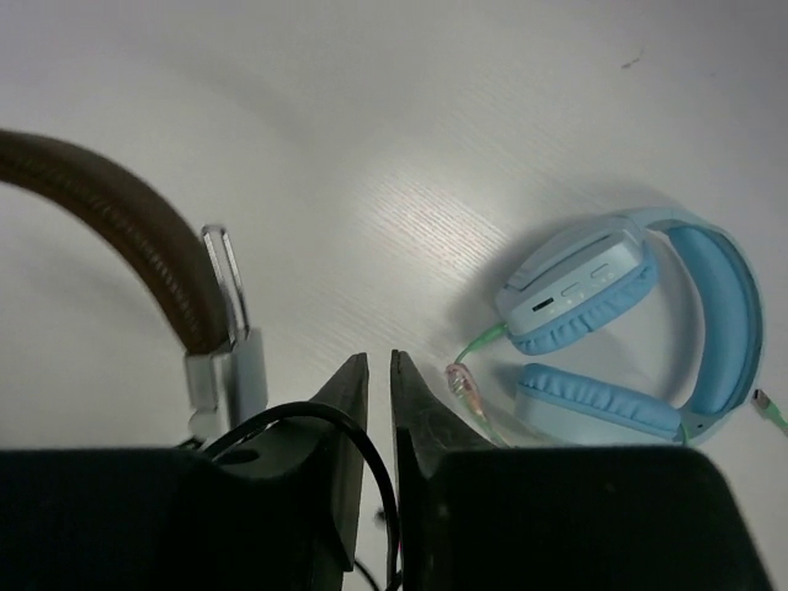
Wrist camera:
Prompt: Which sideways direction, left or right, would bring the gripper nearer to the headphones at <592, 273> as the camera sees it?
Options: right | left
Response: right

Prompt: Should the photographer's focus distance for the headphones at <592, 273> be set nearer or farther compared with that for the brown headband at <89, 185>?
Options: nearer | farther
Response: farther

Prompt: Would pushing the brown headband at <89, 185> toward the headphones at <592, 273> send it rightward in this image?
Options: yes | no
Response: yes

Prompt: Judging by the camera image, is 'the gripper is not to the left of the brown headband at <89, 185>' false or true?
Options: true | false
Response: true

